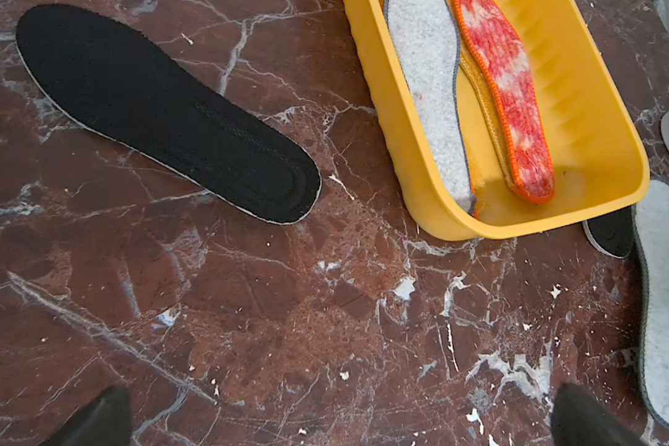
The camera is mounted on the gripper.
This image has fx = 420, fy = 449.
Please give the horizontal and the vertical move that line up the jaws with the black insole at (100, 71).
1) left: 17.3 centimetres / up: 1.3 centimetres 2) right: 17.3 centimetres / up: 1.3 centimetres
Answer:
1
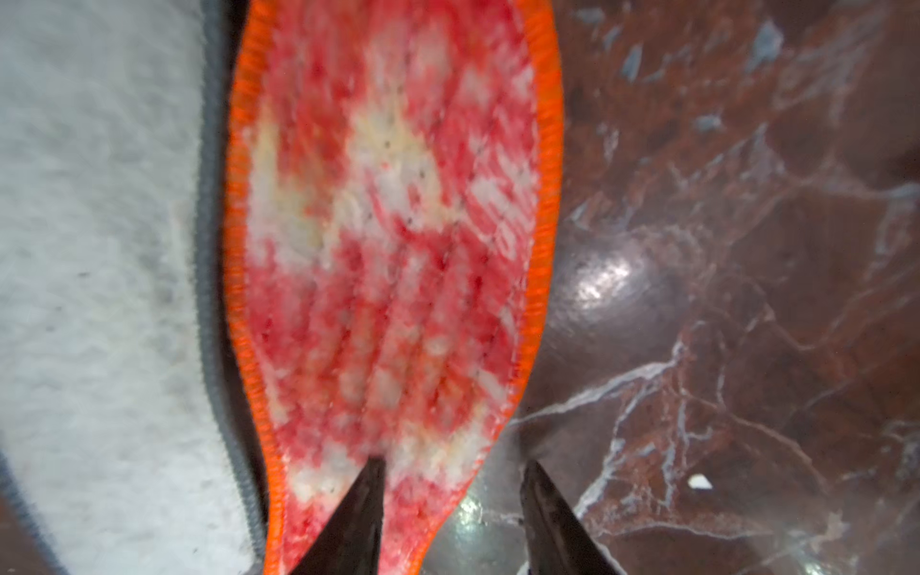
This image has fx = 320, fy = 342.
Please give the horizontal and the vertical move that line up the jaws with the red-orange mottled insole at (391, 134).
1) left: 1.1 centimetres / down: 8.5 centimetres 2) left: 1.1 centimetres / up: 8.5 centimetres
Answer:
2
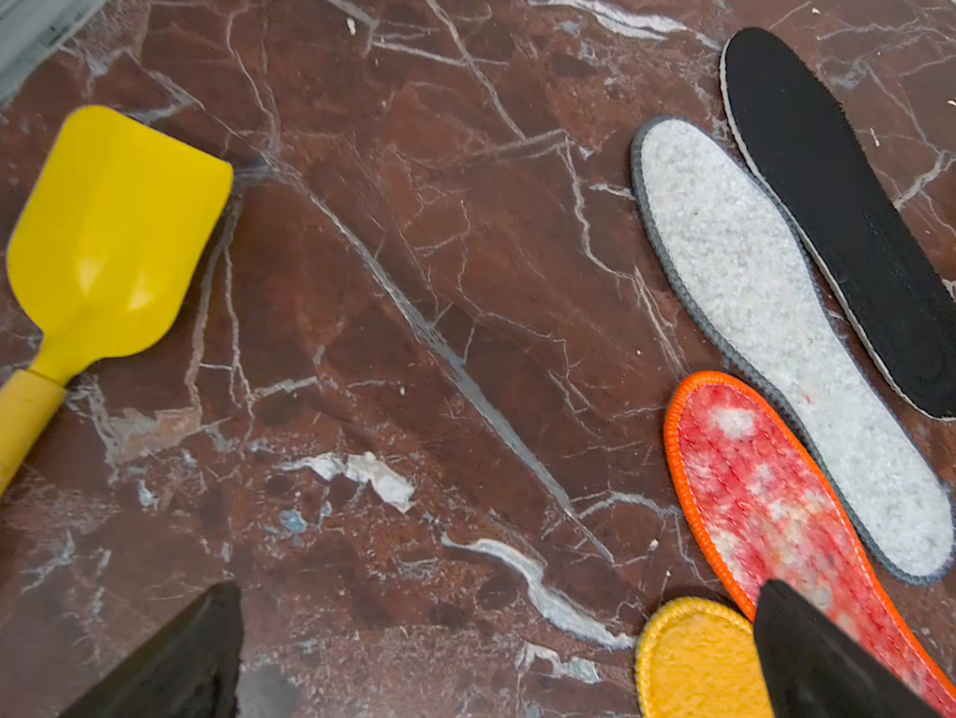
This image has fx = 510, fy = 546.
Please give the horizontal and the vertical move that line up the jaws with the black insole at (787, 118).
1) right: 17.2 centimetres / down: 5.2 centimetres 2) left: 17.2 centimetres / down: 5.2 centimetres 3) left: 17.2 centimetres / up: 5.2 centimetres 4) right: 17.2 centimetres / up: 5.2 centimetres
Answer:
4
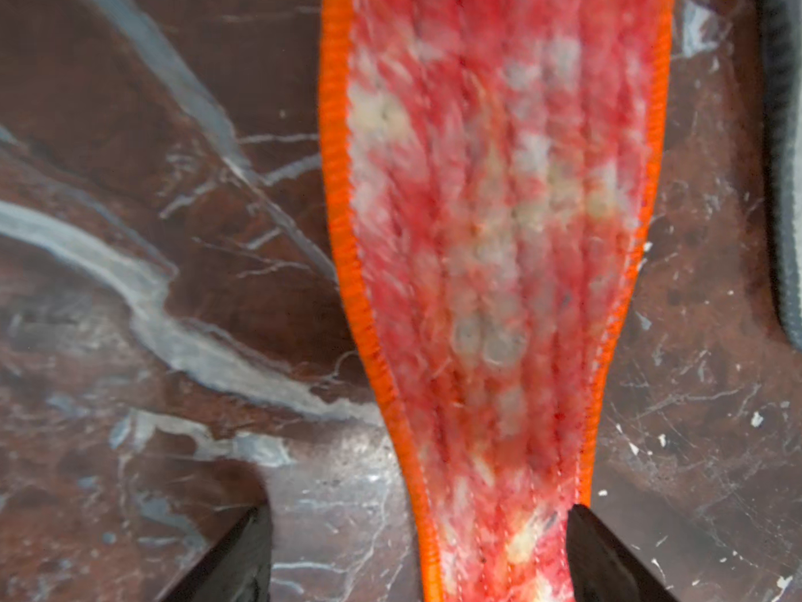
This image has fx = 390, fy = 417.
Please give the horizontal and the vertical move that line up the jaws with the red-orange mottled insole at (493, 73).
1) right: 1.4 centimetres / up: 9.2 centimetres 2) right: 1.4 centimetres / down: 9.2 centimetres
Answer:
1
